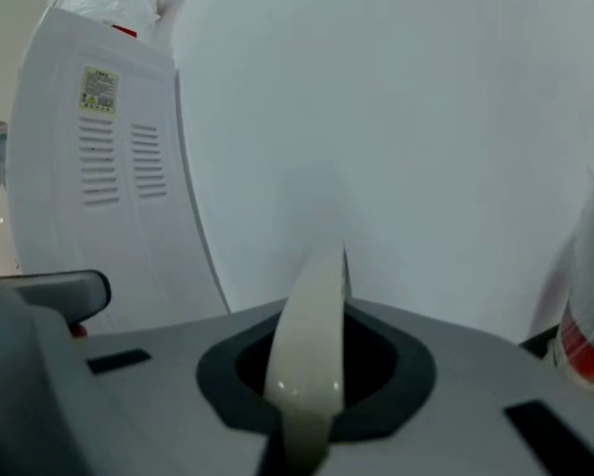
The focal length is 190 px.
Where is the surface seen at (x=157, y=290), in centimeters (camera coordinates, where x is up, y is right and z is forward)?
(-8.6, -21.2, 26.7)

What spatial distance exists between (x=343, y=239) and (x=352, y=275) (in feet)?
0.195

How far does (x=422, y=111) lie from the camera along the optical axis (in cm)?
18.8

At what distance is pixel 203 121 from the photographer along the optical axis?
29.4 centimetres

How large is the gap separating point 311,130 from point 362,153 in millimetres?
80

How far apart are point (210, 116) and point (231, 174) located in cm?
11.5

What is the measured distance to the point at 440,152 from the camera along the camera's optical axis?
0.198 metres

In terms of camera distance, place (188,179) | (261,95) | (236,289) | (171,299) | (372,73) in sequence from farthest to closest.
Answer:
(236,289) → (188,179) → (171,299) → (261,95) → (372,73)

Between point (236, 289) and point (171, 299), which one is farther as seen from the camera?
point (236, 289)

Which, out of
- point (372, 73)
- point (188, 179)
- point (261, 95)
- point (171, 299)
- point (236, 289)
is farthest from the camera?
point (236, 289)

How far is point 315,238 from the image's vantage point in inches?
11.48

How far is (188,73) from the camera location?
0.906 ft

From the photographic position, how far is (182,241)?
32.0 centimetres

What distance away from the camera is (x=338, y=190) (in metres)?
0.259

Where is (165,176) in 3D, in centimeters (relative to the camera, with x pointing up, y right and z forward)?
(9.5, -22.8, 28.8)

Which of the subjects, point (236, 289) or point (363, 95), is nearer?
point (363, 95)

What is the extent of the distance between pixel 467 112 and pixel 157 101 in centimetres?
50.4

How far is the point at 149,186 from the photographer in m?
0.264

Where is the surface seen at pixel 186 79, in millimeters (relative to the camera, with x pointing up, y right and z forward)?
(303, -233, 281)

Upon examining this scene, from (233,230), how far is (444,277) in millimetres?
352

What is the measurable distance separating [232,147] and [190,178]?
0.373 ft

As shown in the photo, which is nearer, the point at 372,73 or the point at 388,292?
the point at 372,73

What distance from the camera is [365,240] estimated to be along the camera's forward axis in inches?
10.59
